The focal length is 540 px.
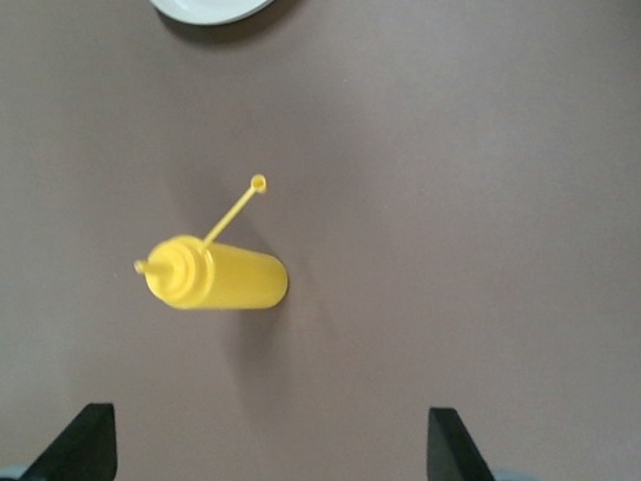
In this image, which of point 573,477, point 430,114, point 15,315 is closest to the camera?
point 573,477

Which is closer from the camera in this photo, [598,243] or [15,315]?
[598,243]

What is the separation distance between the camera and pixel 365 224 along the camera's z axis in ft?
1.506

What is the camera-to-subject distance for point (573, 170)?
1.362 ft

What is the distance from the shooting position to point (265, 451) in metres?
0.458

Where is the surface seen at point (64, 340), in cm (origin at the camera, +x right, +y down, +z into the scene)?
(-26.0, 10.1, 53.8)

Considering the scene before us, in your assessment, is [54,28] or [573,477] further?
[54,28]

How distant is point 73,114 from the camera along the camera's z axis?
0.569 m

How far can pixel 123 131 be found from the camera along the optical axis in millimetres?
547

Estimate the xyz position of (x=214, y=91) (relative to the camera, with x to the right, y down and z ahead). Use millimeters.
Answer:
(-104, -146, 520)

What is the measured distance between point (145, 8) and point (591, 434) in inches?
22.43

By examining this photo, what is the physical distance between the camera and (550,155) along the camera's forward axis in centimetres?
42.2

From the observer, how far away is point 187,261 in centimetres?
33.8

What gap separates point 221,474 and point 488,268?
0.943ft

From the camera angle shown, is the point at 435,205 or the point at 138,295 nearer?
the point at 435,205

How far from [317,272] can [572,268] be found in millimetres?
203

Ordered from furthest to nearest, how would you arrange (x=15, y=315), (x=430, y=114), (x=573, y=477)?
(x=15, y=315), (x=430, y=114), (x=573, y=477)

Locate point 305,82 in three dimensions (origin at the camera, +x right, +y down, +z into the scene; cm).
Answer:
(-1.4, -14.7, 49.2)

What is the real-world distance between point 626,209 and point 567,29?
0.502 feet

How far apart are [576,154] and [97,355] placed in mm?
469

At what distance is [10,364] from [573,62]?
0.608 m

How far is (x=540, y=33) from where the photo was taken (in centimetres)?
43.5

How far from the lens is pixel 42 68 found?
592 mm
